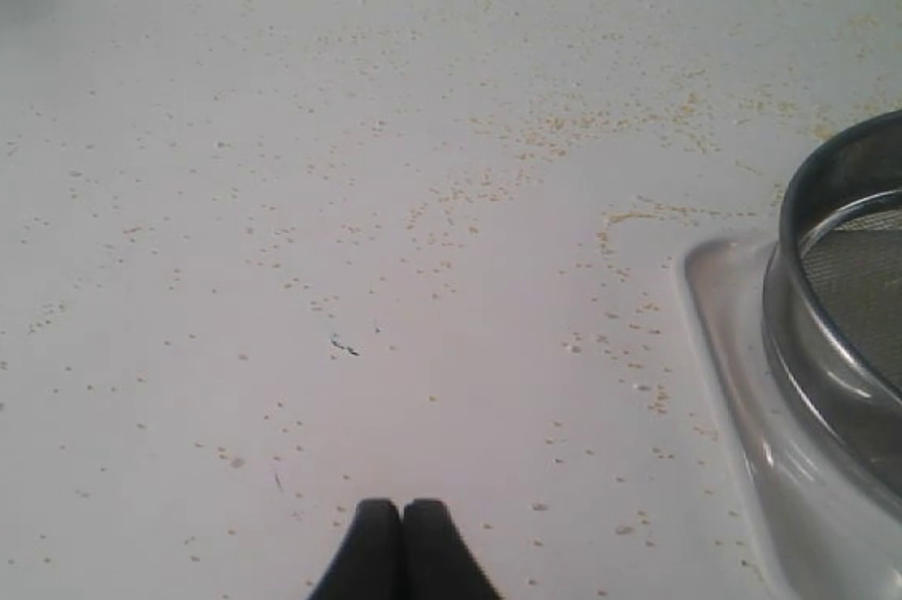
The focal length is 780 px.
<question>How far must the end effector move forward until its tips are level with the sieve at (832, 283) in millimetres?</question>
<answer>around 216 mm</answer>
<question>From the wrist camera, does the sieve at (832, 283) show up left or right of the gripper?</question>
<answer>right</answer>
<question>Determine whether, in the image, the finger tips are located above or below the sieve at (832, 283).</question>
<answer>below</answer>
